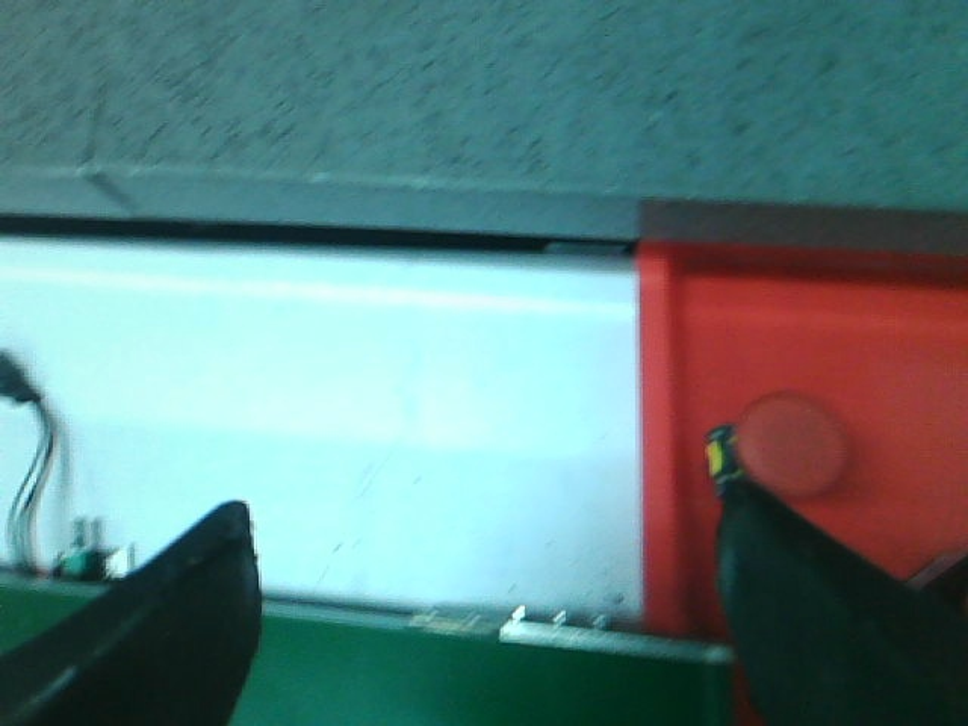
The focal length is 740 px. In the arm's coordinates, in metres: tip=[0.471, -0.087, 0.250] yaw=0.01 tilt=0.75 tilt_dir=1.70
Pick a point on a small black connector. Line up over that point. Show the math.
Small black connector: at (21, 386)
Going straight down, the gripper lands at: (546, 607)
Offset right in the picture ≈ -0.251 m
Offset up in the picture ≈ 0.112 m
Picture right, in the arm's axes = (cos(yaw), sin(yaw)) = (cos(0.01), sin(0.01)) = (1.000, 0.010)
Picture up, in the arm's axes = (-sin(yaw), cos(yaw)) = (-0.010, 1.000)
Move = offset right * picture right + offset up * picture up = -0.251 * (1.000, 0.010) + 0.112 * (-0.010, 1.000) = (-0.252, 0.109) m
Target = tip + move = (0.471, -0.087) + (-0.252, 0.109) = (0.219, 0.022) m
Distance to move = sqrt((-0.252)^2 + 0.109^2) = 0.275 m
Lined up already (within 0.02 m)? 0.275 >= 0.02, so no
